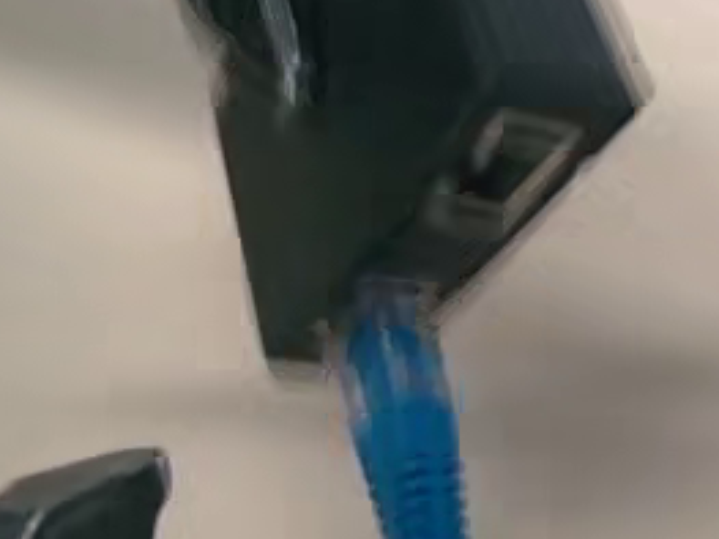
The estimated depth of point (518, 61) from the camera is 10.7 centimetres.
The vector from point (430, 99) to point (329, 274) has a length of 2.7 centimetres.
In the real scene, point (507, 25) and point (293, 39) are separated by 3.1 centimetres, point to point.
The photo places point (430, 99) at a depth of 11.4 centimetres.
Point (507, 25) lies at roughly 11.0 centimetres from the camera.
